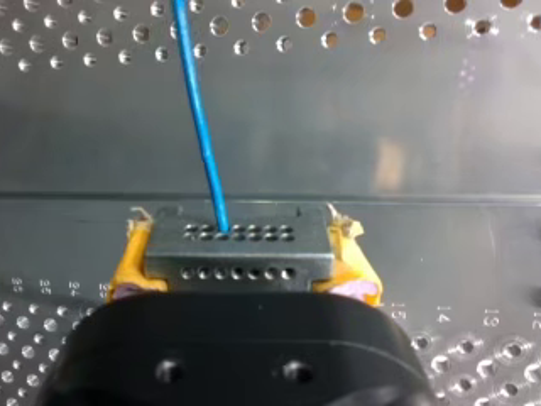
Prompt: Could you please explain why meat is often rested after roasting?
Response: Resting lets the juices settle back through the meat, so less is lost when it is carved.

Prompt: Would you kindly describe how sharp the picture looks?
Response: Somewhat soft and slightly blurry.

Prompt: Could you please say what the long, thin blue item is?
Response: A blue wire or cable.

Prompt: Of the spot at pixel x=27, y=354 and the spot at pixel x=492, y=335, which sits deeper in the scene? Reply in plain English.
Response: The farther one is the spot at pixel x=27, y=354.

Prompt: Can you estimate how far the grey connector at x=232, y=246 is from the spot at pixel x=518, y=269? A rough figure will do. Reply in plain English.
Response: 6 in

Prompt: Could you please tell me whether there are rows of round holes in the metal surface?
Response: Yes, there are.

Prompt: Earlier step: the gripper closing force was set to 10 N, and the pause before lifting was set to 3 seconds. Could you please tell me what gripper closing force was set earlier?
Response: 10 N

